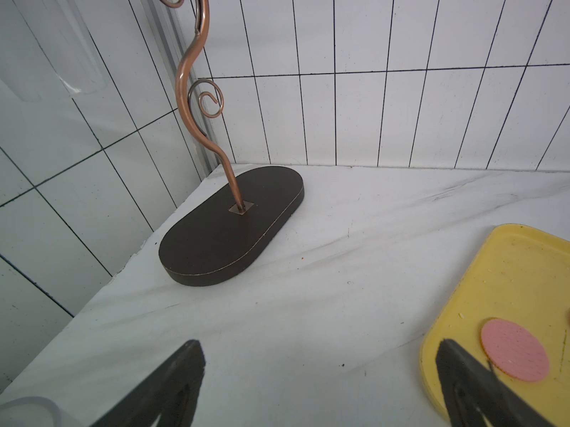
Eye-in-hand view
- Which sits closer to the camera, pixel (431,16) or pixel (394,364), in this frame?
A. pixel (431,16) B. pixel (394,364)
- B
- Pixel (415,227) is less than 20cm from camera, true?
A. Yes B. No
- B
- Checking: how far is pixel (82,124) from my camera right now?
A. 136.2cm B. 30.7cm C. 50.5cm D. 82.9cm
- B
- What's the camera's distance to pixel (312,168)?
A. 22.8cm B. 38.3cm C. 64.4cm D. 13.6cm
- B
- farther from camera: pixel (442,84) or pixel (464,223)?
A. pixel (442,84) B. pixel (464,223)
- A
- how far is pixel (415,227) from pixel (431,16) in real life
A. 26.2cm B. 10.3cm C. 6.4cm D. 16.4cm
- A
